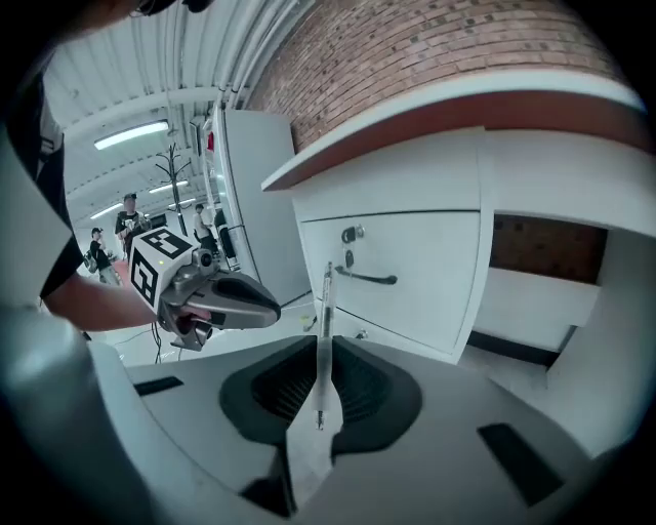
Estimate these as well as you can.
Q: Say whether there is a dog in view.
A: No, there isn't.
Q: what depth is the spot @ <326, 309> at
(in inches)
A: Looking through the camera, the spot @ <326, 309> is about 5.0 inches away.
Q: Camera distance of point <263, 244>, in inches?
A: From the viewpoint of this photo, point <263, 244> is 42.2 inches away.
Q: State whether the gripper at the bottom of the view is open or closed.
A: The gripper looks closed.
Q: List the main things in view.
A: White drawers, brick wall, people, coat rack, ceiling lights, grippers, cube with black-and-white patterns
